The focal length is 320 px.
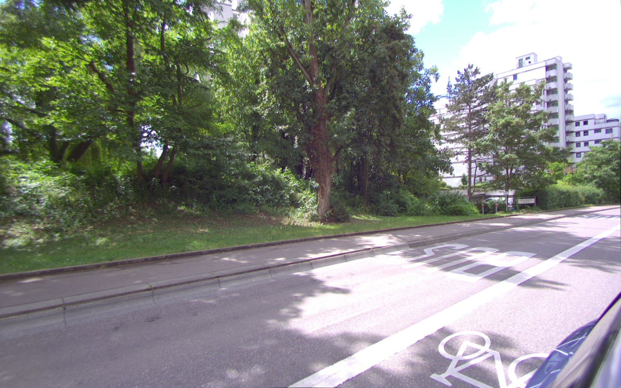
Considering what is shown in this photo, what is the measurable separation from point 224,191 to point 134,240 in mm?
5317

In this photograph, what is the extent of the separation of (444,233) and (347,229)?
321 centimetres

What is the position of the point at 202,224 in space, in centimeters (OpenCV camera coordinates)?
(-365, 114, 1128)

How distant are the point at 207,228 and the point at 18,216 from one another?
17.4 ft

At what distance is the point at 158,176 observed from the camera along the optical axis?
45.0 ft

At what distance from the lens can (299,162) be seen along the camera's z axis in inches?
1054

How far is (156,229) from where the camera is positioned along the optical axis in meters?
10.1

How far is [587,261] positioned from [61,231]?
13.3 metres

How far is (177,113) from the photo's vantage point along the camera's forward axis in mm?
10775

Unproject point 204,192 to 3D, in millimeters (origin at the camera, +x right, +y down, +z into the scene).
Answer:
(-4346, 99, 13698)

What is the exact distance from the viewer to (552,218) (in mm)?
17958

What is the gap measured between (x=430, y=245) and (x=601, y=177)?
41777 mm

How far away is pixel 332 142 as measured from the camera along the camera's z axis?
42.2 feet

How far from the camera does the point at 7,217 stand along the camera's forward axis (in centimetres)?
917

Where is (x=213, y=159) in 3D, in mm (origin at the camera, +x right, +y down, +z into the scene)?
(-3210, -1018, 11172)

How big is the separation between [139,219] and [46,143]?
12584 mm

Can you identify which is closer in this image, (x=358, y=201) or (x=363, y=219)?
(x=363, y=219)

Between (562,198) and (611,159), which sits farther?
(611,159)

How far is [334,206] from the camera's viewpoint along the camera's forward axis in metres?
13.3

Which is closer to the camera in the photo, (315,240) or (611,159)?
(315,240)

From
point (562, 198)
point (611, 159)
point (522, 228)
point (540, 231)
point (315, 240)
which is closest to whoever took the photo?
point (315, 240)

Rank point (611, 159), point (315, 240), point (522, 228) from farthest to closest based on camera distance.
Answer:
point (611, 159)
point (522, 228)
point (315, 240)

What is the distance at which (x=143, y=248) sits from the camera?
7147mm
